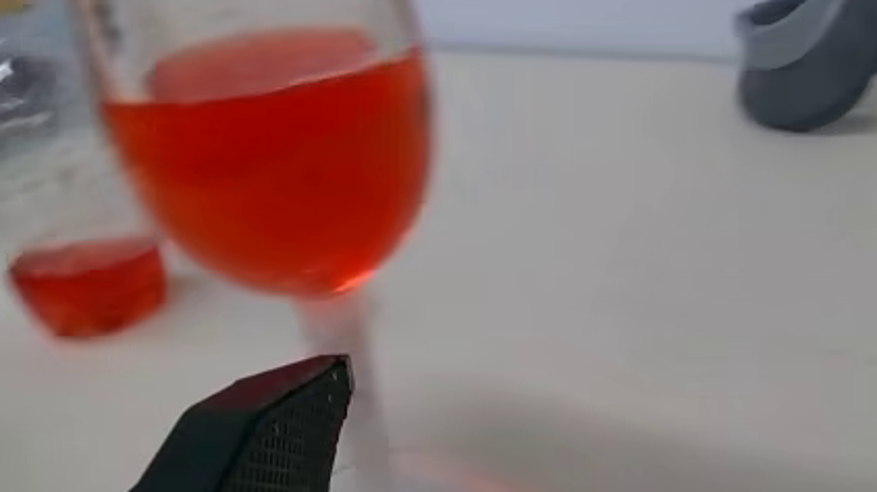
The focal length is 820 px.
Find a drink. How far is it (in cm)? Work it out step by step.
Location: (275, 148)
Edges: (127, 161), (427, 161)
Size in pixels = 427 - 127 = 300 px
True size ≈ 6.2 cm
Depth = focal length * true size / size in pixels = 820 * 6.2 / 300 = 16.9 cm
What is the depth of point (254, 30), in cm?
16.4
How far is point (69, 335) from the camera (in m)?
0.379
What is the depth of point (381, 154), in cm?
17.2
